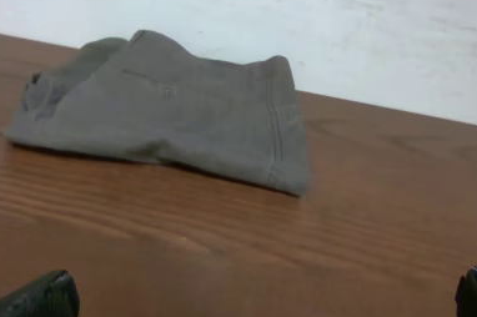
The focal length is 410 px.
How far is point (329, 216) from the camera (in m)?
0.38
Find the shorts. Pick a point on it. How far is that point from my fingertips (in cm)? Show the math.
Where the fingertips would meet: at (264, 290), depth ≈ 9.5 cm
Shorts: at (172, 109), depth ≈ 45.3 cm
Ahead = object depth - fingertip depth = 45.3 - 9.5 = 35.8 cm
Right of the fingertips ≈ -10.5 cm
Down from the fingertips ≈ -7.6 cm
Total distance = sqrt(ahead^2 + right^2 + down^2) = sqrt(35.8^2 + (-10.5)^2 + (-7.6)^2) = 38.1 cm
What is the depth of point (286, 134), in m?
0.43
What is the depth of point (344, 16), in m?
0.54
